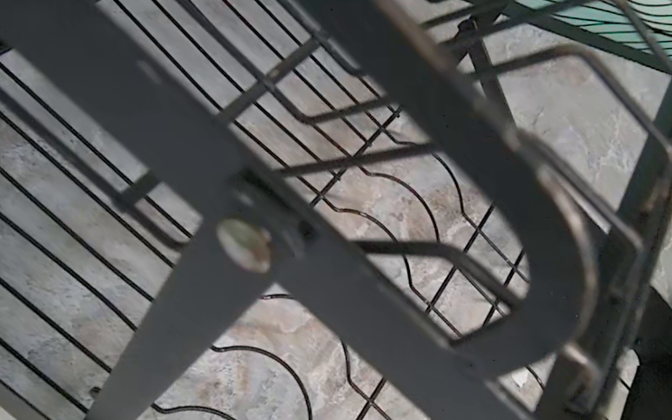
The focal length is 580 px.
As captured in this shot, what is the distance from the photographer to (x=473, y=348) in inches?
2.63

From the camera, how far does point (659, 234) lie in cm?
10.1

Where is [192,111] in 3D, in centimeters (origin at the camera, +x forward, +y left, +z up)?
(6.8, 1.5, 0.9)

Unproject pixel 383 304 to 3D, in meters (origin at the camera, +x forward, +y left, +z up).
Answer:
(0.069, -0.006, -0.011)

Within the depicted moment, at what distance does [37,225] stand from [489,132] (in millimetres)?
293

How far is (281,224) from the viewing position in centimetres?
7.0

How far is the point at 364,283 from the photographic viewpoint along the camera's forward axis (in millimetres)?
69

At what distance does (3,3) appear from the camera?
0.241ft

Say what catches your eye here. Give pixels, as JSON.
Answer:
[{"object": "black wire dish rack", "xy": [425, 206]}]

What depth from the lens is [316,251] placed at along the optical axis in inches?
2.76

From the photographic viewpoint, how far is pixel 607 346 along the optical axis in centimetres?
8.3

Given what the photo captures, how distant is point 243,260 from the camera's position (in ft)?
0.256

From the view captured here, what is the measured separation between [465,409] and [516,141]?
3.9 cm
